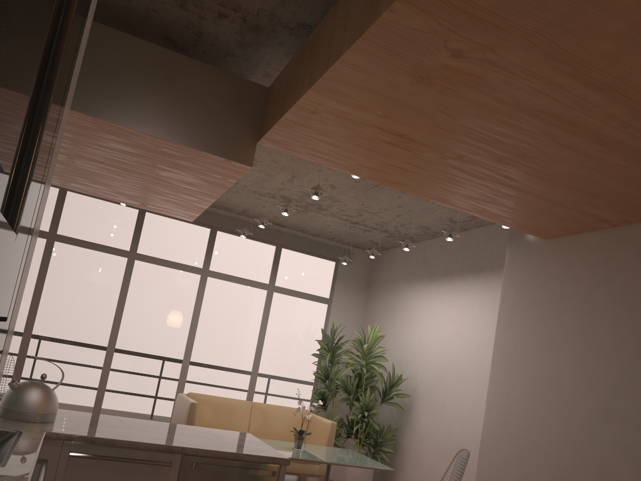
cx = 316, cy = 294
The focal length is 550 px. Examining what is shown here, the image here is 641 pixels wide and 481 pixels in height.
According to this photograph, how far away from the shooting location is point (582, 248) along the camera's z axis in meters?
4.29

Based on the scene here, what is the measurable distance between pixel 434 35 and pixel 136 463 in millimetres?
2289

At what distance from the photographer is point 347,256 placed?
26.1 feet

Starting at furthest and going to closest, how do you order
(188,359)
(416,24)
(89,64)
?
(188,359) > (89,64) > (416,24)

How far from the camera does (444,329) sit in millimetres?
6891

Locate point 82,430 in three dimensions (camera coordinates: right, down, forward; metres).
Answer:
(-1.13, 0.66, 2.66)

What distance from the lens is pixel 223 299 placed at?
8.04 meters

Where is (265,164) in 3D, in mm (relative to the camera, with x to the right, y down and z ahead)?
(-544, -1375, 5855)

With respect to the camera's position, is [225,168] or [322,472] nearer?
[225,168]

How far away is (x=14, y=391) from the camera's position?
2.65m

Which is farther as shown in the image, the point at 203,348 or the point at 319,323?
the point at 319,323

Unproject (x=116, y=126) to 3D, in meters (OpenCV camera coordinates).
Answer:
(-1.23, -1.03, 3.40)

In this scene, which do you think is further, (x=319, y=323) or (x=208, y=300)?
(x=319, y=323)

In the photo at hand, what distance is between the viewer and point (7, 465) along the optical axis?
5.99 feet

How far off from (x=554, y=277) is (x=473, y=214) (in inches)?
34.0

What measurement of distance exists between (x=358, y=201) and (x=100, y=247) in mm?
3542

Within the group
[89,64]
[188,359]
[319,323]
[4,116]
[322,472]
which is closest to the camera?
[4,116]

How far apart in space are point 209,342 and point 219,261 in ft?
3.86

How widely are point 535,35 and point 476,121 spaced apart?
29.6 inches

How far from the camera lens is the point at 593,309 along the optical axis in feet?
13.4

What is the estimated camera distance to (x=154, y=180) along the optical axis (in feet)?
14.4

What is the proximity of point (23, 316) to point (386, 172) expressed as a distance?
5.40 m

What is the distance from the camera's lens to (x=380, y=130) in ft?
10.4
